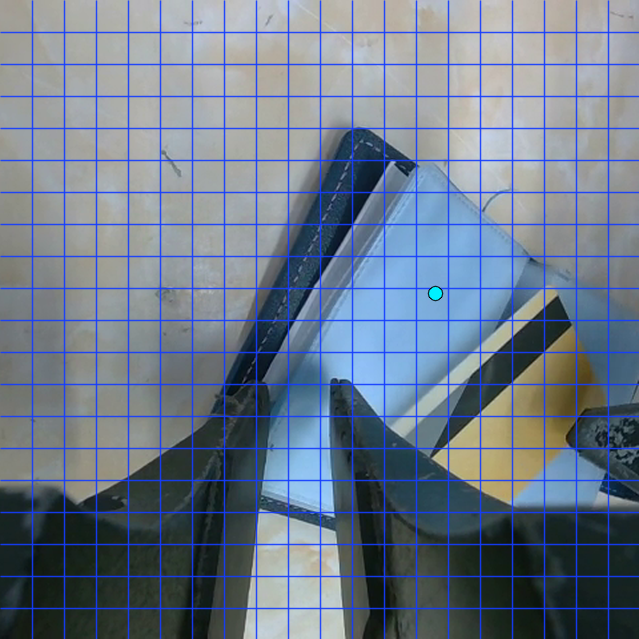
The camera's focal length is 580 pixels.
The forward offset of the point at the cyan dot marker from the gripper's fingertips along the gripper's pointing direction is 2.4 centimetres.
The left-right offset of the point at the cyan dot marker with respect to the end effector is 3.9 centimetres right.
